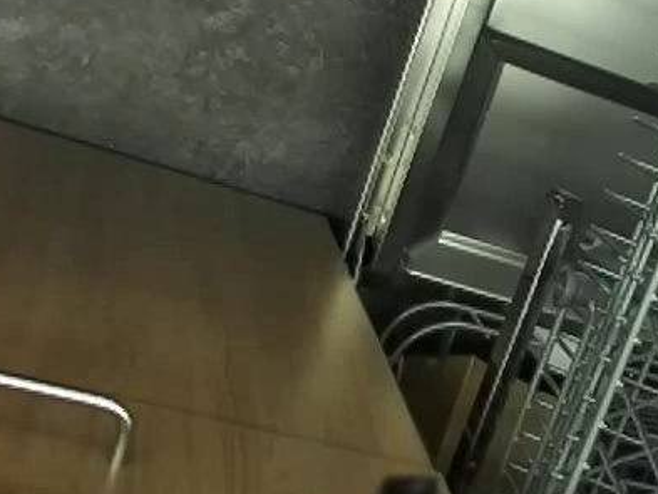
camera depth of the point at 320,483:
0.625 meters
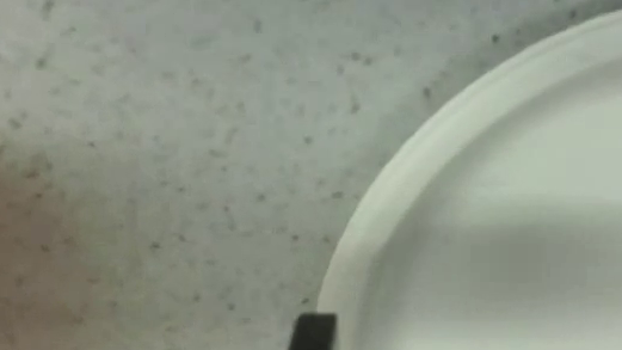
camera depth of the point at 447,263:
0.230 meters
